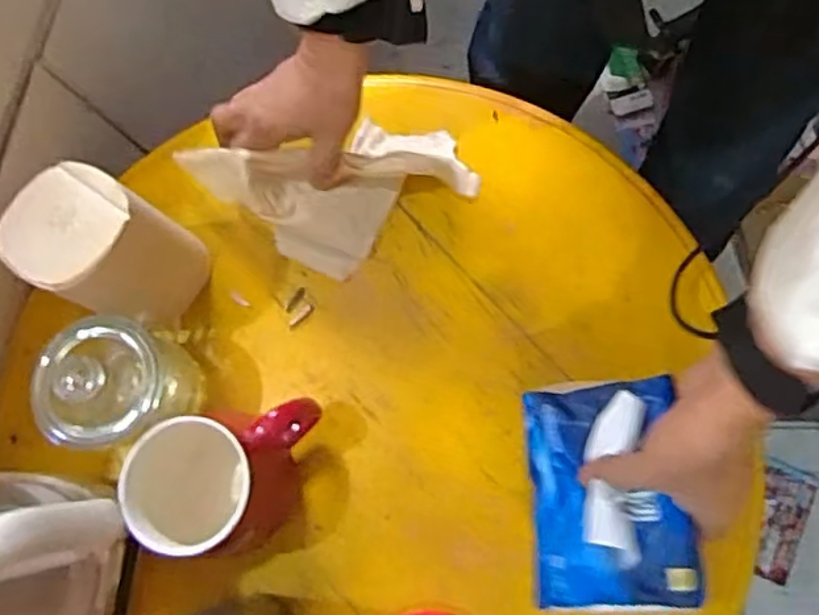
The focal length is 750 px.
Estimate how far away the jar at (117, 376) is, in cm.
52.2
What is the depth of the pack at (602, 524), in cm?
45.6
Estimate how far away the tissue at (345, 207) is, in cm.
58.2
